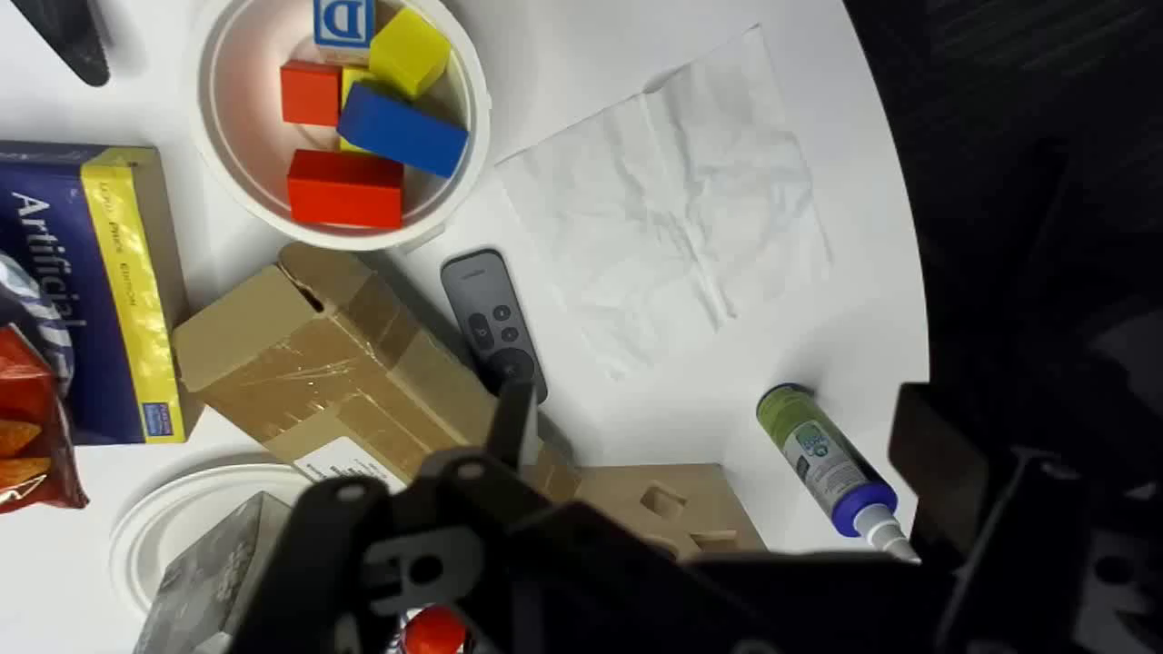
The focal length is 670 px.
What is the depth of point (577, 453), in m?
0.584
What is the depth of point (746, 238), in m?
0.514
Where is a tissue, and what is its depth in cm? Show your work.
Position in the image: (671, 201)
Edge pixels: (546, 284), (801, 149)
Size in the image = √((801 - 546)² + (284 - 149)²) = 289 px
Actual size ≈ 21.2 cm
Depth = focal length · actual size / size in the image = 670 · 21.2 / 289 = 49.1 cm
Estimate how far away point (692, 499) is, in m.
0.568
